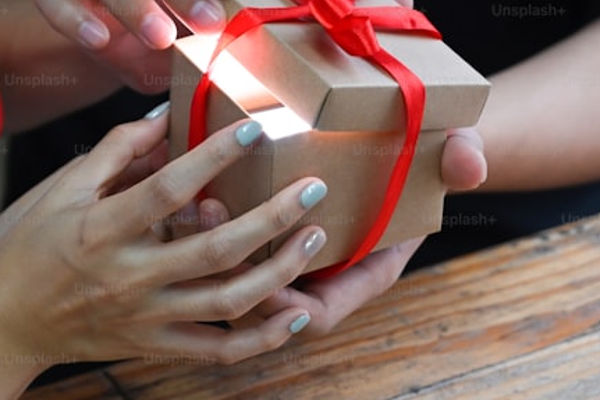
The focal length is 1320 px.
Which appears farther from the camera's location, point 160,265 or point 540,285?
point 540,285

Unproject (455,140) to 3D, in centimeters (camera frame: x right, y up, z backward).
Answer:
(11, 4, -92)

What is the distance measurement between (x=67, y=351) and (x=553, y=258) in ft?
1.23

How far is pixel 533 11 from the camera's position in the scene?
4.80 feet

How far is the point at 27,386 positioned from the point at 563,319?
1.24 ft

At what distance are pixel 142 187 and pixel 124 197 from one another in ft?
0.05

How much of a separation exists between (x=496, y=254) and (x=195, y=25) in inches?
11.3

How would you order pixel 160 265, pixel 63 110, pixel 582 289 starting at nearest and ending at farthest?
1. pixel 160 265
2. pixel 582 289
3. pixel 63 110

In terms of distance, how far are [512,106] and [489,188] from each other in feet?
0.31

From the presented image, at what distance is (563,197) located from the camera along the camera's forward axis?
1.48 meters

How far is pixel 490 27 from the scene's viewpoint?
4.73 ft

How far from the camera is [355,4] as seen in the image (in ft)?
3.06

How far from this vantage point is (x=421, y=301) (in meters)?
0.98

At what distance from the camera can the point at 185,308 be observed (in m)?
0.85

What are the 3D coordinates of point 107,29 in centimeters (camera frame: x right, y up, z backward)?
(-16, 14, -107)

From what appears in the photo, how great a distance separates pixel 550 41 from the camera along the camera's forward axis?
1.49 metres

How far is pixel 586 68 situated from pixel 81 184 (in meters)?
0.57

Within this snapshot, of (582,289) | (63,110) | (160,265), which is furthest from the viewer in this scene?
(63,110)

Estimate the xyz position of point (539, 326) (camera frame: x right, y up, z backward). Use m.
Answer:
(0.17, -0.09, -0.95)

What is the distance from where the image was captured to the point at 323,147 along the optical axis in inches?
34.0

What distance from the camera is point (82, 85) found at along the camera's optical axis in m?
1.25

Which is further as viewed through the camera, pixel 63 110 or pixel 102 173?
pixel 63 110

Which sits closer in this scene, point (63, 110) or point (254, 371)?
point (254, 371)
